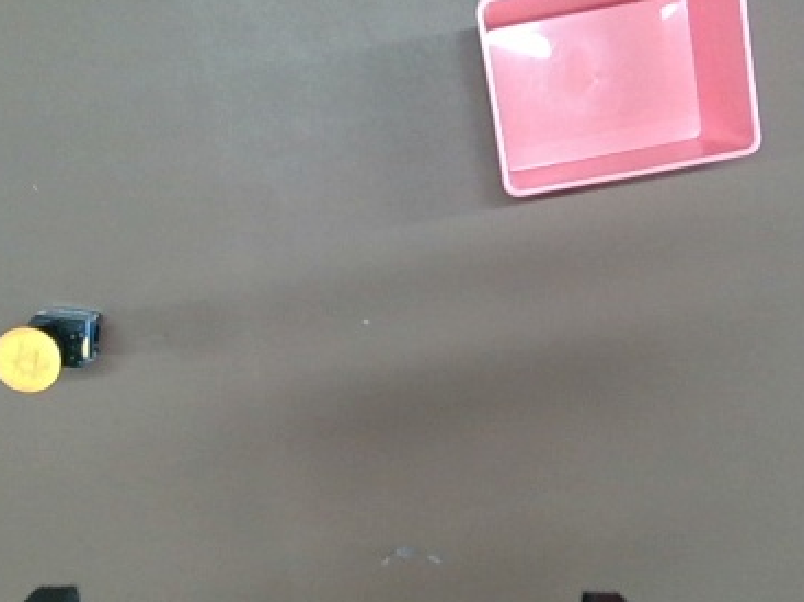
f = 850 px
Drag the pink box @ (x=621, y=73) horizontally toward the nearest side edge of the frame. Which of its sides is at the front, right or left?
right
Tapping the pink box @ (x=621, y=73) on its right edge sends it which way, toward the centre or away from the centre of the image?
toward the centre
